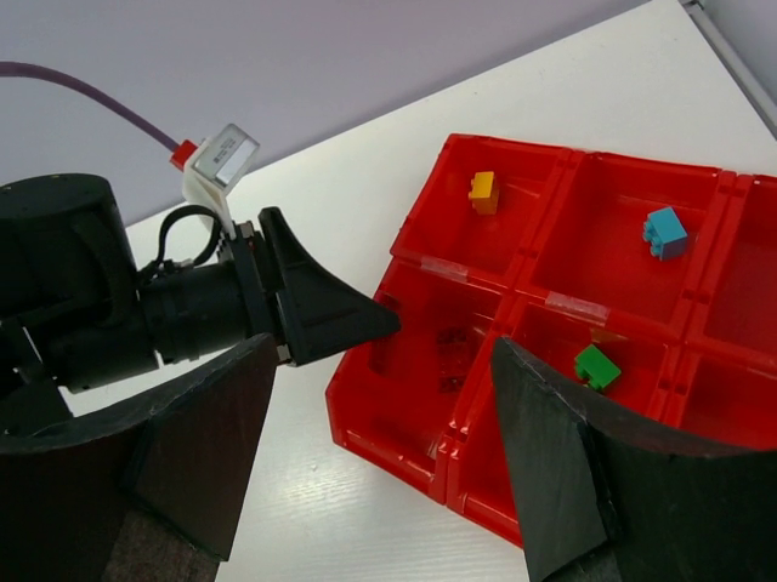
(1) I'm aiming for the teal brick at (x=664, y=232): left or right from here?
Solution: Right
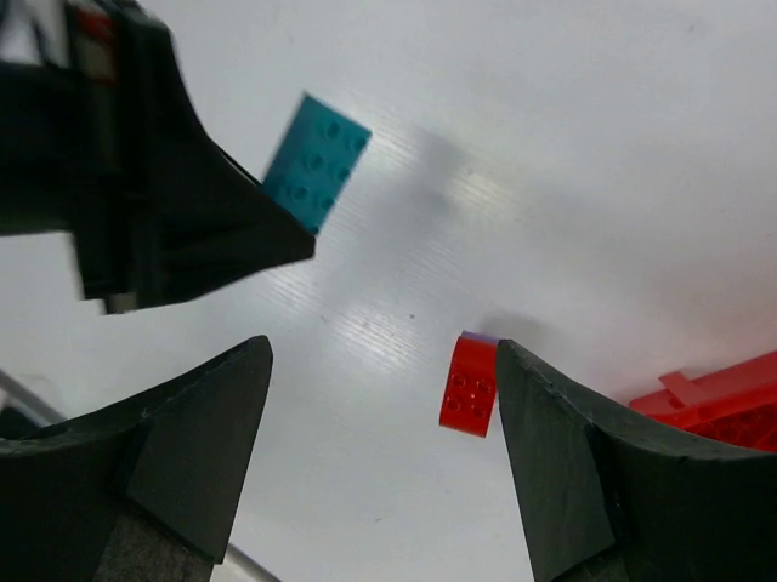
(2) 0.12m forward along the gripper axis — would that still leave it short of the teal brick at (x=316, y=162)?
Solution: No
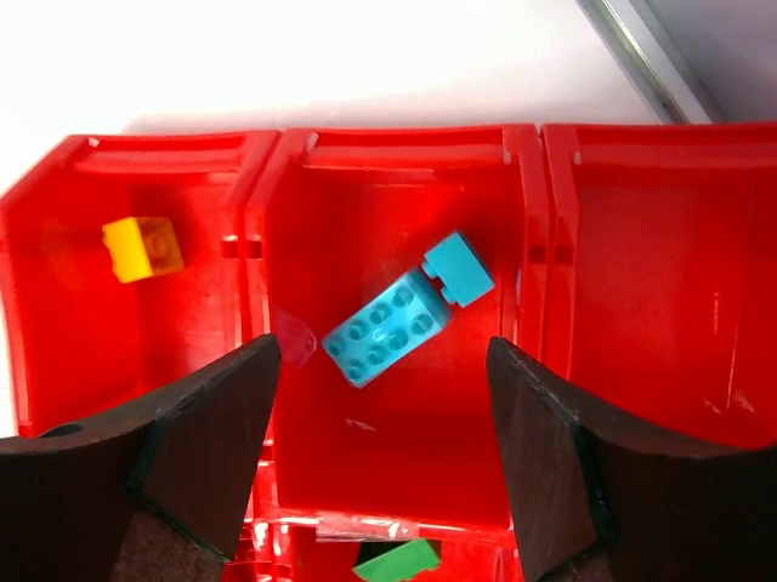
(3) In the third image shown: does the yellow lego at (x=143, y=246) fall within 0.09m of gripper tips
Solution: No
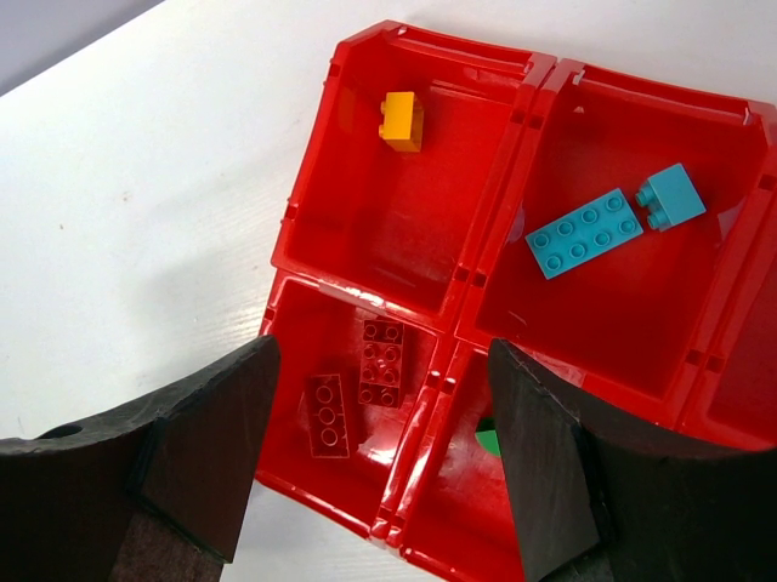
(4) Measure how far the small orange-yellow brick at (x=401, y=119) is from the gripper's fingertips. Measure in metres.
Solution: 0.210m
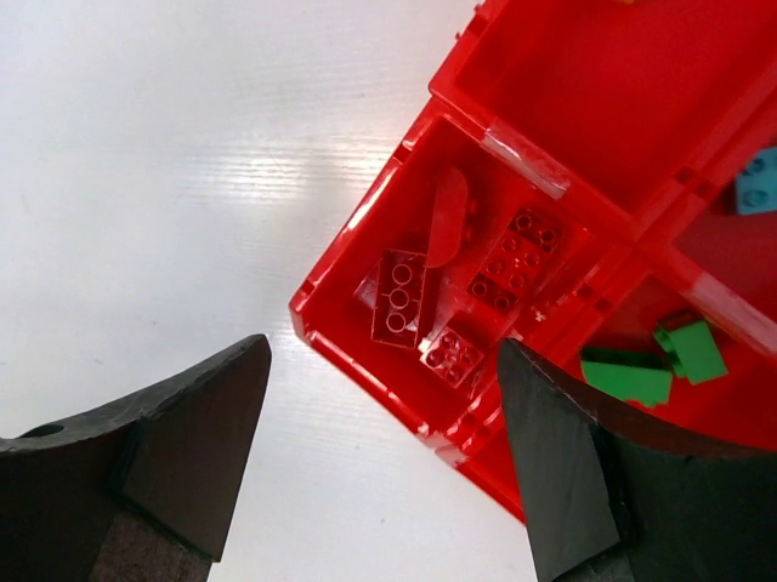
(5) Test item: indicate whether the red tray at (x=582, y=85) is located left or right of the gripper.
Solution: Right
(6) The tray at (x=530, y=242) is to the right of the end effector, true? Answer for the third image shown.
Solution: Yes
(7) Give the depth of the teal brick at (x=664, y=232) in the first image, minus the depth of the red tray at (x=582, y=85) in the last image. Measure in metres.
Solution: 0.117m
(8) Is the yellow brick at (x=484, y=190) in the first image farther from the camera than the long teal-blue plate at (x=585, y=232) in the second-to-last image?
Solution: Yes
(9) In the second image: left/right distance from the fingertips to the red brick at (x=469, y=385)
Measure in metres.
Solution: Right: 0.048m
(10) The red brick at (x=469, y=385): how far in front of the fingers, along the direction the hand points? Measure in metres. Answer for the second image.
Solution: 0.061m
